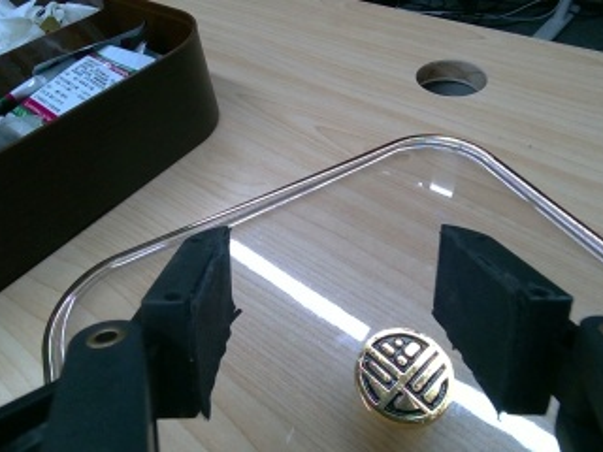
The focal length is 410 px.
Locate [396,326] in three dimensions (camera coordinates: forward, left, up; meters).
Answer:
(0.180, -0.042, -0.044)

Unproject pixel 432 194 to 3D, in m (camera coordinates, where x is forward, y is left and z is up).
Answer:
(0.228, -0.073, 0.017)

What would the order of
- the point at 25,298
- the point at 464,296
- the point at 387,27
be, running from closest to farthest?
the point at 464,296, the point at 25,298, the point at 387,27

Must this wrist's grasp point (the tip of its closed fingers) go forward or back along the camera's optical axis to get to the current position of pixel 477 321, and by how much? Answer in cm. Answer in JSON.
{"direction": "back", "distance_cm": 2.7}

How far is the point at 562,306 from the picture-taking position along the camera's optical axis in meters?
0.070

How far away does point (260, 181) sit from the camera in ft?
0.808

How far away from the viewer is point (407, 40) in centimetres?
34.2

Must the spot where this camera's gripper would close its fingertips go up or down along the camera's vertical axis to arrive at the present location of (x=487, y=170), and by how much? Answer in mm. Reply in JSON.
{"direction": "up", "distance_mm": 39}

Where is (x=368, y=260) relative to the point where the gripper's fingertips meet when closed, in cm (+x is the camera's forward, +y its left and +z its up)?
(9.1, -2.5, -1.1)

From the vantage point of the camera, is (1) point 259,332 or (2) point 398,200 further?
(2) point 398,200

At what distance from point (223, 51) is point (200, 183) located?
0.165 meters

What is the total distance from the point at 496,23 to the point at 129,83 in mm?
1896

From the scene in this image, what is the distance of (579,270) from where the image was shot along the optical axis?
19.1cm

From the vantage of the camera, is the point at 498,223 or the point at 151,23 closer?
the point at 498,223

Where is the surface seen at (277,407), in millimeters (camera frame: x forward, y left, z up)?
(162, 9, -72)

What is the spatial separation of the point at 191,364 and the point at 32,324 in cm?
16.8

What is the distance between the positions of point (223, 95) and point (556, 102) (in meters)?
0.234

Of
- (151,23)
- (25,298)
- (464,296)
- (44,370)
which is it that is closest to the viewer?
(464,296)

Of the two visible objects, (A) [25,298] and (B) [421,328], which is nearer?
(B) [421,328]

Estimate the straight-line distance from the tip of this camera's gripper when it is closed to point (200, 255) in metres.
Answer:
0.039

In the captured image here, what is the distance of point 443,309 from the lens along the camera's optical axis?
107 millimetres

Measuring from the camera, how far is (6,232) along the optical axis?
0.196 metres

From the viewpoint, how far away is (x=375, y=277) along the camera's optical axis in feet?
0.647

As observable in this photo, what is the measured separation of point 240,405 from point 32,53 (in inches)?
10.89

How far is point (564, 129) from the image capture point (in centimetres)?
25.5

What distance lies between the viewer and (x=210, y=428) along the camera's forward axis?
15.9cm

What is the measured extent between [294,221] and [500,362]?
0.509 ft
